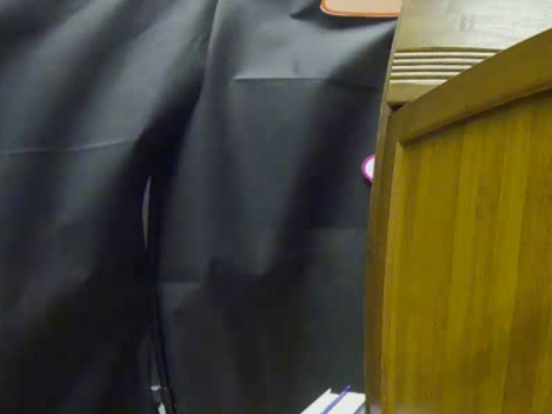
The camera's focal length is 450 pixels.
> Verify: pixel (416, 31) has smaller depth from the camera than pixel (171, 359).
Yep.
> Verify: pixel (509, 4) has smaller depth from the camera than pixel (279, 229).
Yep.
> Verify: pixel (258, 384) has smaller depth from the camera than pixel (389, 269).
Nope.
> please estimate depth for pixel (367, 117)
Tell me briefly.
Roughly 76.3 centimeters from the viewpoint.
> Find the real distance, not the image one, between pixel (279, 229) and pixel (389, 269). Tell me briefly.
It comes to 42.7 centimeters.
